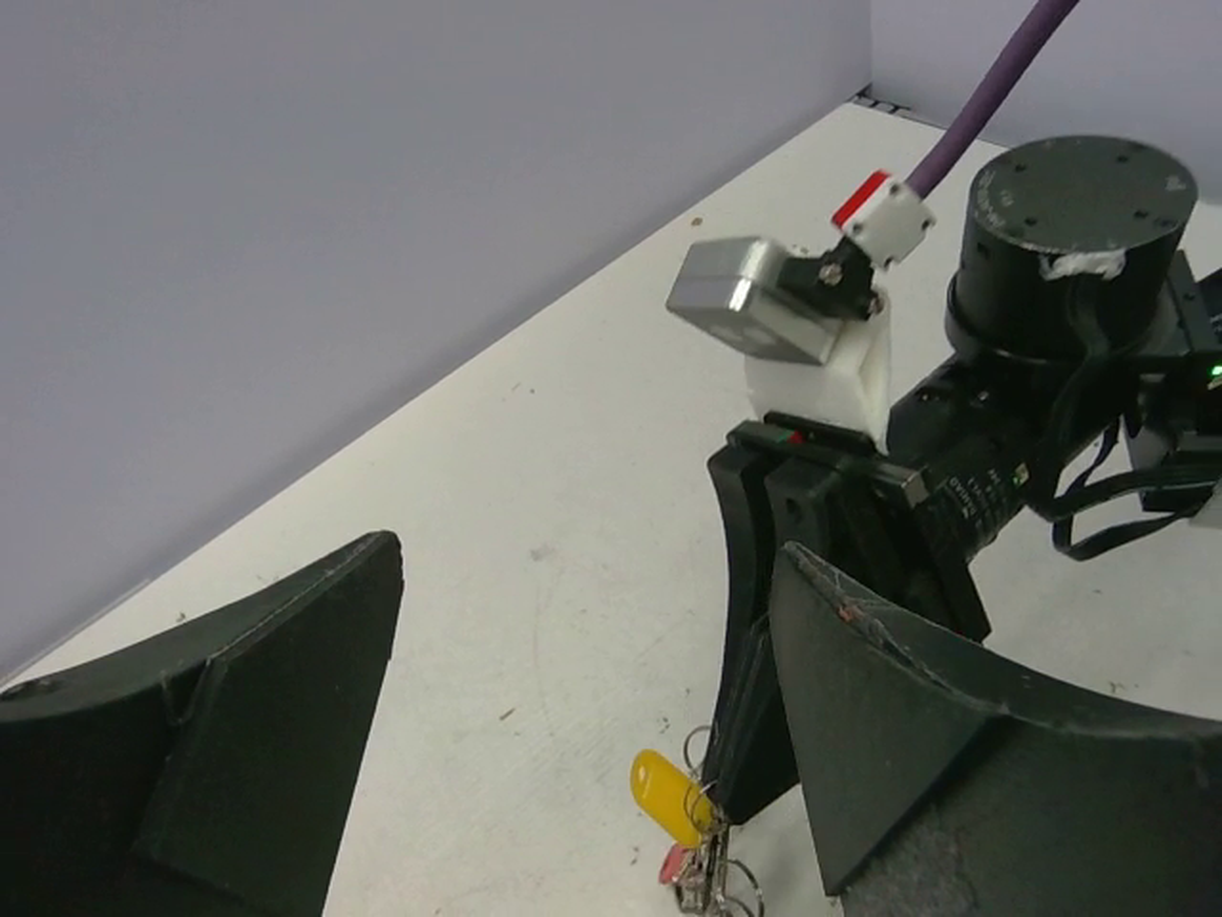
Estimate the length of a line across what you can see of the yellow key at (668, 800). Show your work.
Actual size ≈ 1.8 cm
Endpoints: (653, 817), (690, 778)
Size in the image = √((690 - 653)² + (817 - 778)²) = 54 px
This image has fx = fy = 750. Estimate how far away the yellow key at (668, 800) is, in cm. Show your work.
Depth = focal length · actual size / size in the image = 750 · 1.8 / 54 = 25.0 cm
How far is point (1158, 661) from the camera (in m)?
0.43
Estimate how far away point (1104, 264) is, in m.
0.21
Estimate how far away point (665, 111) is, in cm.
76.3
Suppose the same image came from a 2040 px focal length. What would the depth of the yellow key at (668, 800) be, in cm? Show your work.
Depth = focal length · actual size / size in the image = 2040 · 1.8 / 54 = 68.0 cm
